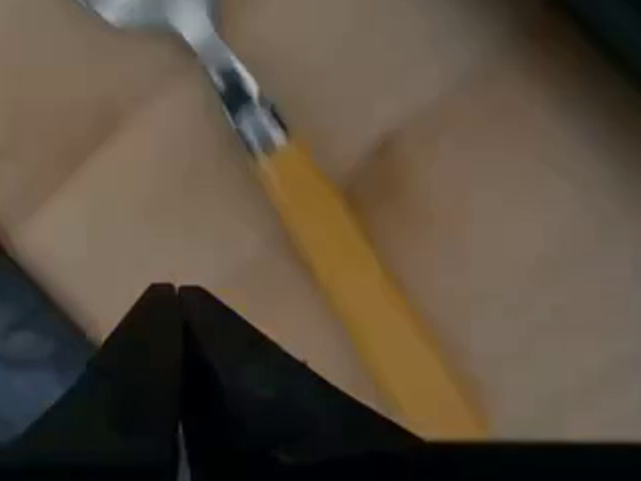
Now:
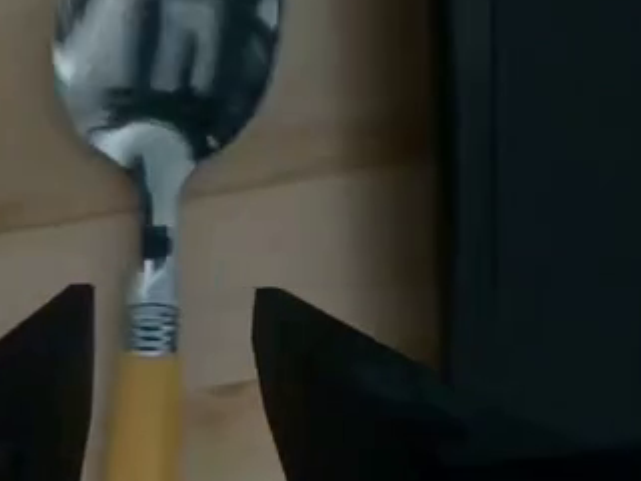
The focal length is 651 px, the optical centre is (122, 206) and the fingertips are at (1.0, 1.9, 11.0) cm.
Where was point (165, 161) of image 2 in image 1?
out of view
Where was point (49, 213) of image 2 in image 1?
[137, 94]
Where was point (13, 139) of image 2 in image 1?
[77, 57]
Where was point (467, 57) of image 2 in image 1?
out of view
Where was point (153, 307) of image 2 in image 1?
[253, 120]
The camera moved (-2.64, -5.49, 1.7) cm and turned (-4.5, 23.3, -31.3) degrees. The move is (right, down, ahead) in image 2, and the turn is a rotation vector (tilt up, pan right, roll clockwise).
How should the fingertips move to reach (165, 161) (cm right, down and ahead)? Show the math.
Match in image 1: out of view, so can't triangulate
Depth by eye ≈ 13.3 cm
Right of the camera = (x − centre x) × depth / focal length = (165 − 122) × 13.3 / 651 = 0.9 cm
Down from the camera = (y − centre y) × depth / focal length = (161 − 206) × 13.3 / 651 = -0.9 cm
Offset = (right, down, depth) − fingertips = (0.9, -0.9, 13.3) − (1.0, 1.9, 11.0) = (-0.1, -2.8, 2.3) cm
Would the fingertips close on that exact spot? no
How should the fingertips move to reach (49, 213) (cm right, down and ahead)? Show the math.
Match in image 1: (137, 94)
Lens distortion: small
Without the rotation = (137, 94) rotated by (4.5, -23.3, 31.3) degrees = (-51, -14)
Shift in y = -14 − 213 = -227 px
Pixels from centre = -14 − 206 = -220 px
Depth = (focal length × move down − pixels from centre × move ahead) / shift = (651 × (-5.49) − (-220) × 1.7) / (-227) = (-3573.99 − (-374)) / (-227) = -3199.99 / (-227) = 14.1 cm
Right of the camera = (x − centre x) × depth / focal length = (49 − 122) × 14.1 / 651 = -1.6 cm
Down from the camera = (y − centre y) × depth / focal length = (213 − 206) × 14.1 / 651 = 0.2 cm
Offset = (right, down, depth) − fingertips = (-1.6, 0.2, 14.1) − (1.0, 1.9, 11.0) = (-2.6, -1.7, 3.1) cm
Would the fingertips close on that exact spot? no
